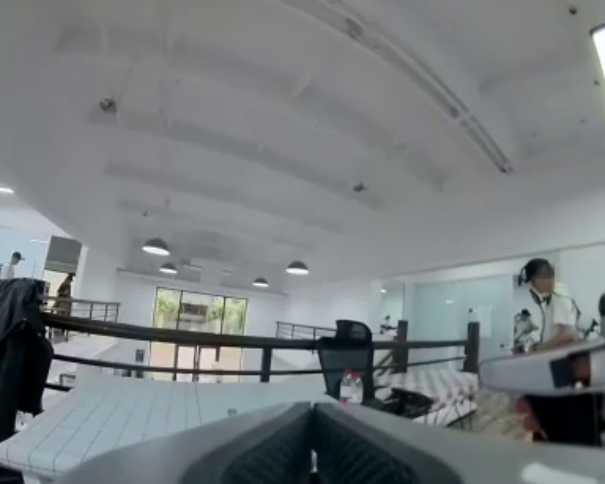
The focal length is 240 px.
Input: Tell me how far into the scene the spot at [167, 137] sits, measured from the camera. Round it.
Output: 3.16 m
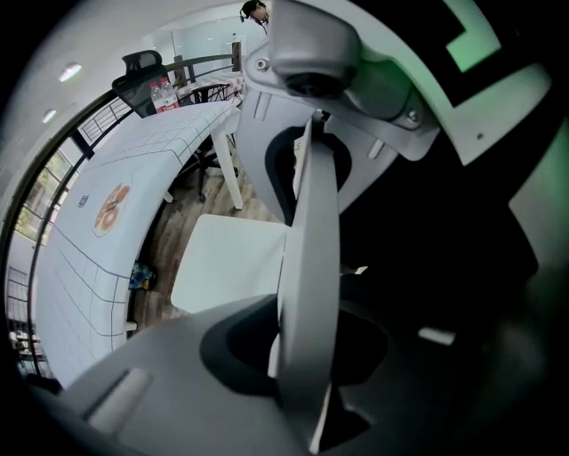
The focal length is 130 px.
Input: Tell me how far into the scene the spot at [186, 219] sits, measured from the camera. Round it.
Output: 0.94 m
